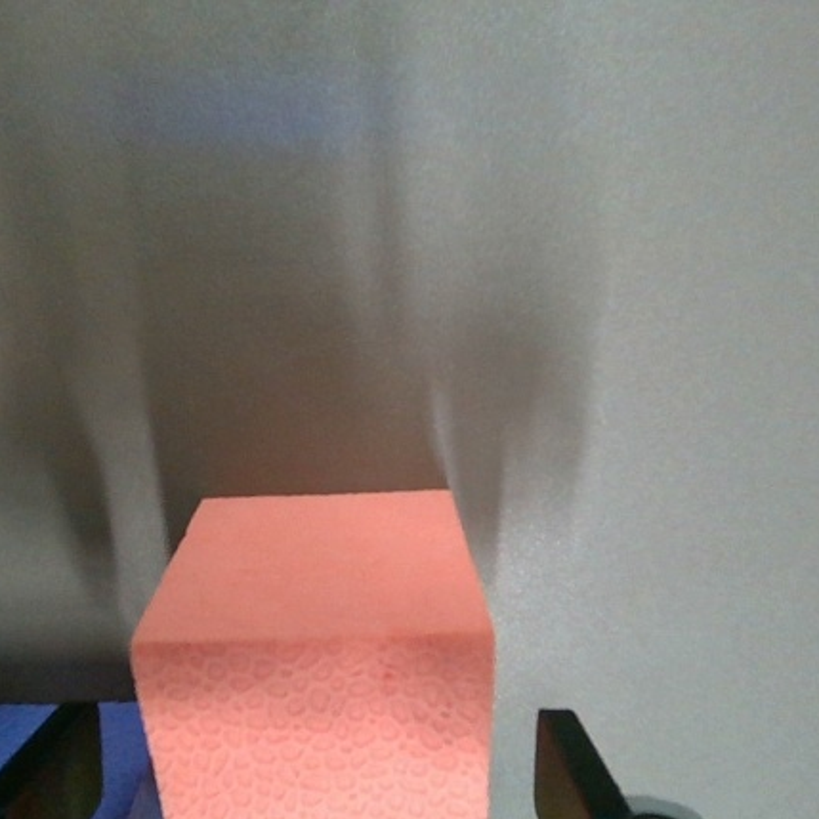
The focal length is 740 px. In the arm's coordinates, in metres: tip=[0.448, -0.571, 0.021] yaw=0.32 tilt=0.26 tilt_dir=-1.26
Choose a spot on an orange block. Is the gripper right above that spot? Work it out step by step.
Orange block: at (302, 705)
Going straight down, the gripper lands at: (320, 746)
Error right in the image ≈ 0.001 m
Error up in the image ≈ 0.037 m
Image right, in the arm's axes = (cos(yaw), sin(yaw)) = (cos(0.32), sin(0.32)) = (0.949, 0.315)
Image up, in the arm's axes = (-sin(yaw), cos(yaw)) = (-0.315, 0.949)
Move = error right × image right + error up × image up = 0.001 × (0.949, 0.315) + 0.037 × (-0.315, 0.949) = (-0.011, 0.035) m
Target = tip + move = (0.448, -0.571) + (-0.011, 0.035) = (0.437, -0.536) m
Distance to move = √((-0.011)² + 0.035²) = 0.037 m
Lined up (within 0.02 m)? 0.037 ≥ 0.02, so no
